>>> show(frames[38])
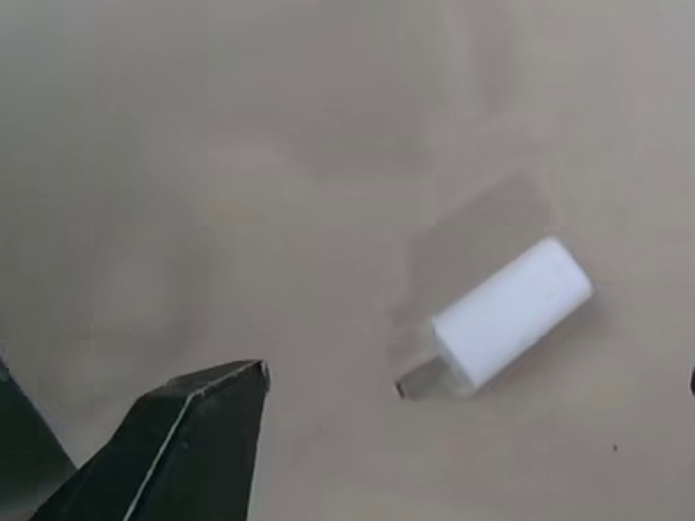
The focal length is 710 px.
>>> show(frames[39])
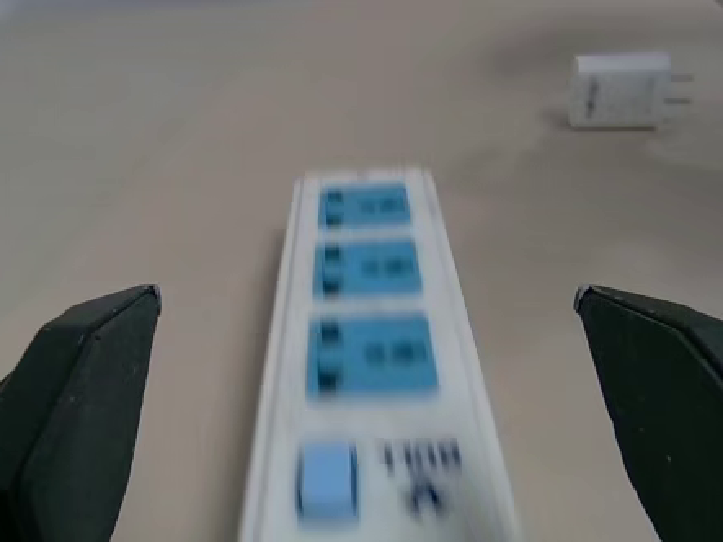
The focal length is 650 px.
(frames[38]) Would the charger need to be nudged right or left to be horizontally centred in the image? left
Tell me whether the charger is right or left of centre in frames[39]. right
